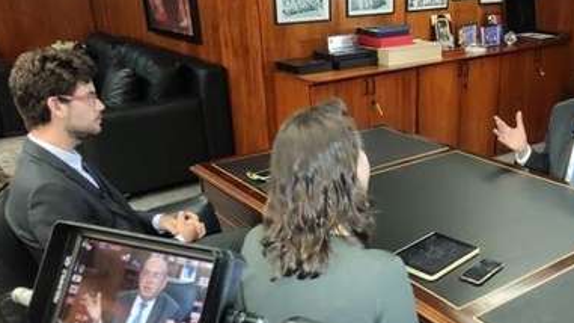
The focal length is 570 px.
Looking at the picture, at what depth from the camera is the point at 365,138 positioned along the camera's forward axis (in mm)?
2582

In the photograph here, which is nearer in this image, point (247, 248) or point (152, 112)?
point (247, 248)

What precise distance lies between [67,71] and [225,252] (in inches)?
53.3

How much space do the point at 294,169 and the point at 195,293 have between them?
44cm

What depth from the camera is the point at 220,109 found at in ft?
13.8

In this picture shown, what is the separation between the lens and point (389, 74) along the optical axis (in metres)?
3.82

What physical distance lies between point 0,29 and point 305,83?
3.95 metres

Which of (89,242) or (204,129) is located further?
(204,129)

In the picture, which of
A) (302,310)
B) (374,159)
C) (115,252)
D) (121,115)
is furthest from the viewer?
(121,115)

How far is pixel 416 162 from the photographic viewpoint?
2219 mm

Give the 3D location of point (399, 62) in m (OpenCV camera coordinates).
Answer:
(0.77, -0.66, 3.87)

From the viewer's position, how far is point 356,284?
1102 mm

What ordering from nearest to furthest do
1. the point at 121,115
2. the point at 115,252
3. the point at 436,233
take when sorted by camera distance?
1. the point at 115,252
2. the point at 436,233
3. the point at 121,115

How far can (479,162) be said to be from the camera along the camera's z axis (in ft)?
7.09

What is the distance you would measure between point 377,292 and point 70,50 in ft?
4.60

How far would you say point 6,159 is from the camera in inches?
197

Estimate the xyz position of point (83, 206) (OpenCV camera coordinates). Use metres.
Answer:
(-0.56, 0.13, 1.73)

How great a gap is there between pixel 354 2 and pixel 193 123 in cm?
139

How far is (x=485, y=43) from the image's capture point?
4.47 metres

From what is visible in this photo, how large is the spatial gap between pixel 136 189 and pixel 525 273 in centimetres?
313

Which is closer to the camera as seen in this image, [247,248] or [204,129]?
[247,248]

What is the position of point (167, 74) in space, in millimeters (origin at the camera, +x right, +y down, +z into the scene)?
(-791, -584, 4224)

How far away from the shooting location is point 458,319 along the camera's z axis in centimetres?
121
